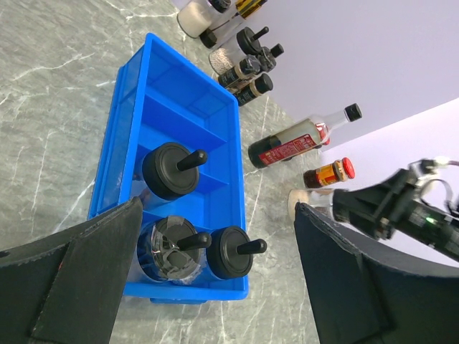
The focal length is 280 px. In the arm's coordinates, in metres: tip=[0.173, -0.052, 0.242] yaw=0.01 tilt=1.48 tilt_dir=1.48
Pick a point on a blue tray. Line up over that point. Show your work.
Blue tray: at (168, 97)
Where the gripper would land: (44, 268)
Gap right in the picture ≈ 0.098 m
Gap up in the picture ≈ 0.317 m
Picture right, in the arm's axes = (cos(yaw), sin(yaw)) = (cos(0.01), sin(0.01)) = (1.000, 0.010)
Picture up, in the arm's axes = (-sin(yaw), cos(yaw)) = (-0.010, 1.000)
Move = gap right × picture right + gap up × picture up = 0.098 × (1.000, 0.010) + 0.317 × (-0.010, 1.000) = (0.095, 0.318) m
Target = tip + move = (0.173, -0.052) + (0.095, 0.318) = (0.268, 0.266) m
Distance to move = √(0.095² + 0.318²) = 0.332 m
Lined up before moving (within 0.02 m)? 0.332 ≥ 0.02, so no
